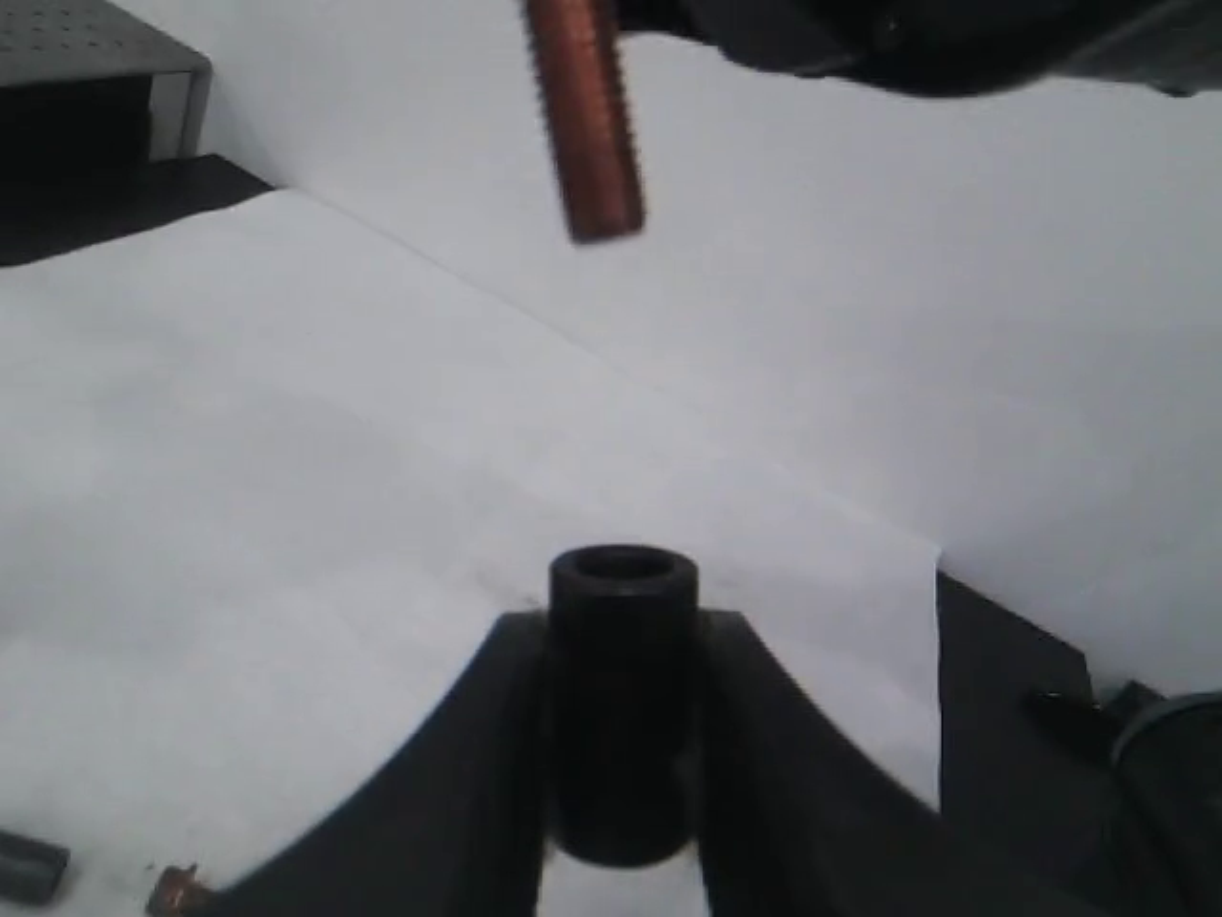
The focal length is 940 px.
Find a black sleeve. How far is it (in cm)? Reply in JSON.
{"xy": [619, 698], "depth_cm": 10.3}
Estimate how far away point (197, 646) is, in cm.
38.0
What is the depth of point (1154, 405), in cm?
58.2
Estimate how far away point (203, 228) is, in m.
0.63
